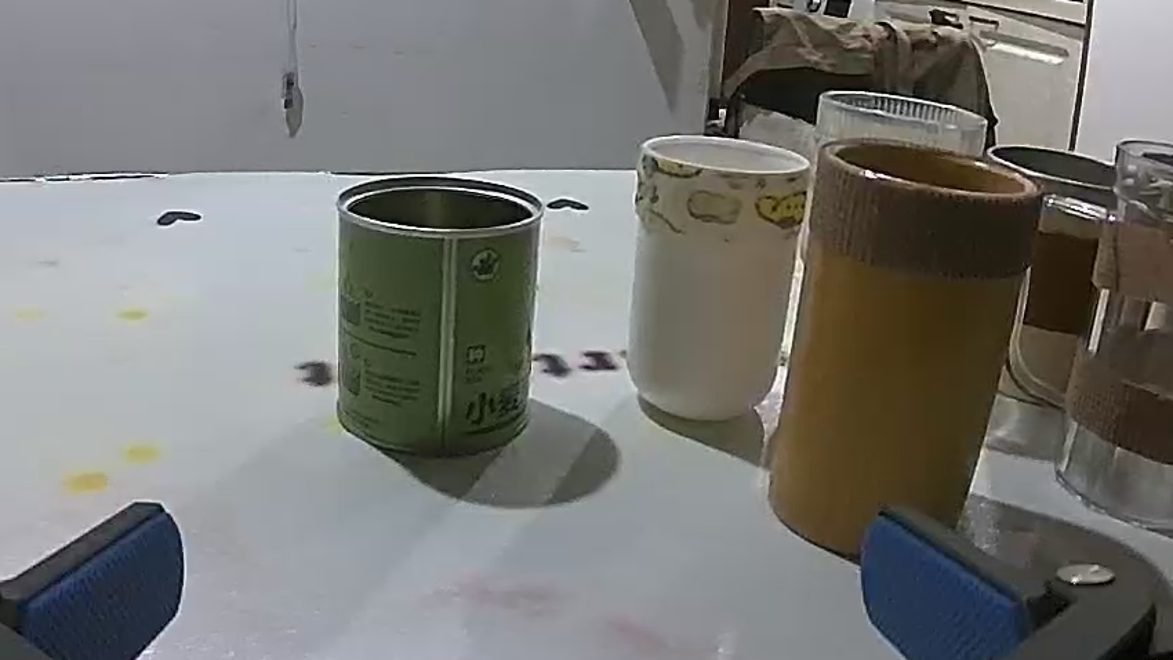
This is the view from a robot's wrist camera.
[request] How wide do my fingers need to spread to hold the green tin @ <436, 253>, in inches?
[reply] 2.6in
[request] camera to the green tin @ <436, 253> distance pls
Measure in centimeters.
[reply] 33.4cm
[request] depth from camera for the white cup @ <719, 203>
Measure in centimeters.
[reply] 35.4cm
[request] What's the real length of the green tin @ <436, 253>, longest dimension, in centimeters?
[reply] 10.3cm
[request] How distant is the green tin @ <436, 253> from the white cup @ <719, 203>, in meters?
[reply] 0.100m
